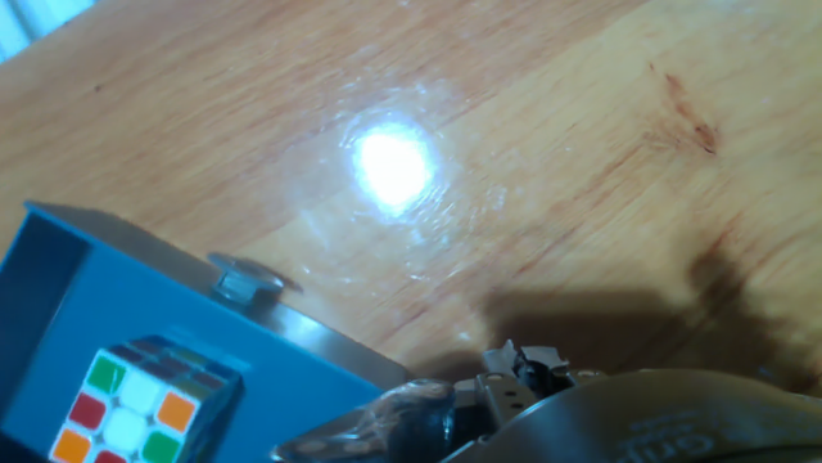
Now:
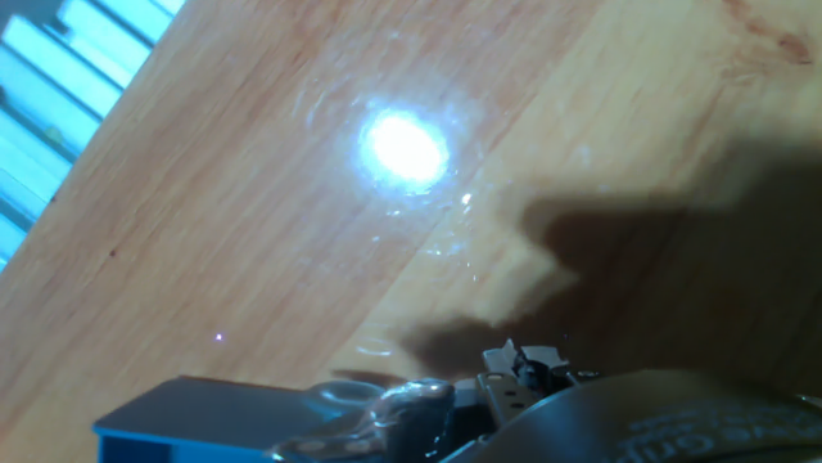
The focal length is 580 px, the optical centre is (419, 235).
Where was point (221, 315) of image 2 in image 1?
[167, 174]
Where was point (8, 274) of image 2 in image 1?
[3, 69]
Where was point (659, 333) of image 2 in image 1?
[521, 323]
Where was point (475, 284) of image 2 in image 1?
[389, 229]
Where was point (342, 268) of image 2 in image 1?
[285, 174]
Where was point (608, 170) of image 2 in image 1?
[528, 176]
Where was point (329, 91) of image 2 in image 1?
[331, 27]
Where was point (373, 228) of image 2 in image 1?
[323, 151]
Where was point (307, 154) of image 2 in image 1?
[293, 70]
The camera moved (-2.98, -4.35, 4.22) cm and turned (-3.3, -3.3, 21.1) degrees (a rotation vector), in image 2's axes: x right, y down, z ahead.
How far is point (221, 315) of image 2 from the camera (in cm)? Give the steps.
Same point in image 1: (167, 174)
Lens distortion: small
With the camera's turn undone = (167, 174) rotated by (3.3, 3.3, -21.1) degrees = (194, 230)
Disparity in y = 230 - 315 = -85 px
Pixels from centre = 230 - 235 = -5 px
Depth = (focal length * move down - pixels from centre * move ahead) / disparity = (580 * (-4.35) - (-5) * 4.22) / (-85) = (-2523 - (-21.1)) / (-85) = -2501.9 / (-85) = 29.4 cm
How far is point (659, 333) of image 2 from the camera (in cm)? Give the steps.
Same point in image 1: (521, 323)
Lens distortion: small
With the camera's turn undone = (521, 323) rotated by (3.3, 3.3, -21.1) degrees = (574, 242)
Disparity in y = 242 - 333 = -91 px
Pixels from centre = 242 - 235 = 7 px
Depth = (focal length * move down - pixels from centre * move ahead) / disparity = (580 * (-4.35) - 7 * 4.22) / (-91) = (-2523 - 29.54) / (-91) = -2552.54 / (-91) = 28.0 cm
